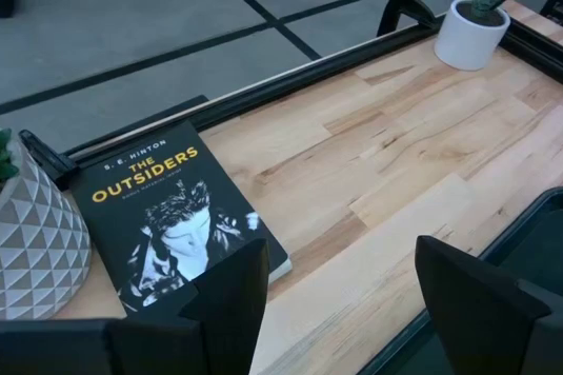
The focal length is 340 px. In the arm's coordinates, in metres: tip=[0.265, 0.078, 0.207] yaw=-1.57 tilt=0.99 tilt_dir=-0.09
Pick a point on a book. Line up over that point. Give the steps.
Book: pixel (171, 216)
Going straight down, the gripper lands at: (285, 371)
Offset right in the image ≈ -0.124 m
Offset up in the image ≈ 0.136 m
Image right, in the arm's axes = (cos(yaw), sin(yaw)) = (cos(-1.57), sin(-1.57)) = (0.001, -1.000)
Image up, in the arm's axes = (-sin(yaw), cos(yaw)) = (1.000, 0.001)
Move = offset right * image right + offset up * image up = -0.124 * (0.001, -1.000) + 0.136 * (1.000, 0.001) = (0.136, 0.124) m
New position = tip + move = (0.265, 0.078) + (0.136, 0.124) = (0.401, 0.202) m
Distance to move = sqrt(0.136^2 + 0.124^2) = 0.184 m
Lined up to begin with (within 0.02 m)? 0.184 >= 0.02, so no
